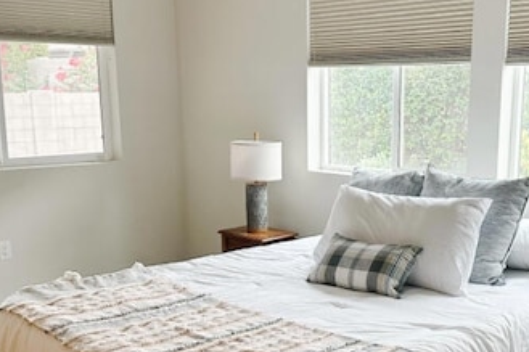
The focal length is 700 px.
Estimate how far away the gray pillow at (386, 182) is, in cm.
335.4
